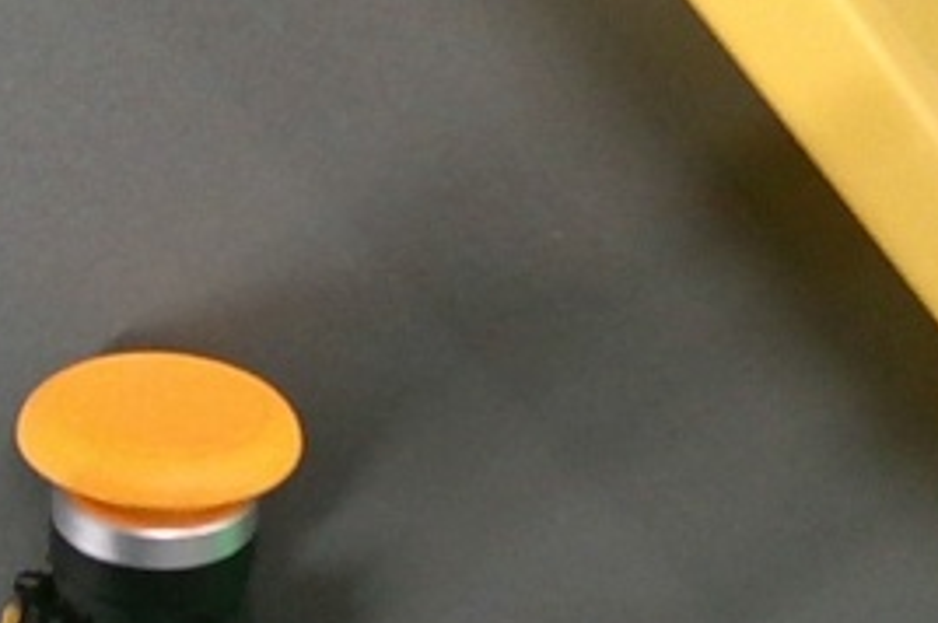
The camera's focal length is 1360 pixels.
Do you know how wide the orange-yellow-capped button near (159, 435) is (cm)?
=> 3.8 centimetres wide.
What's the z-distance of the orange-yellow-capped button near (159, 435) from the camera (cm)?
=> Approximately 18.3 centimetres.
